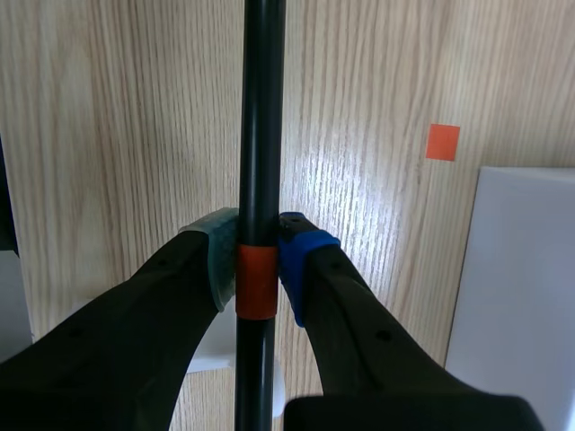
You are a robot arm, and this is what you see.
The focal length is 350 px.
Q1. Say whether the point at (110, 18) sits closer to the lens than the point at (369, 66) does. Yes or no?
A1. yes

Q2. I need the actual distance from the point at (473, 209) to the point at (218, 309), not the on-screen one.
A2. 17.0 cm

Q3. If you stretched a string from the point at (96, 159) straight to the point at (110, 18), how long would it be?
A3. 5.6 cm

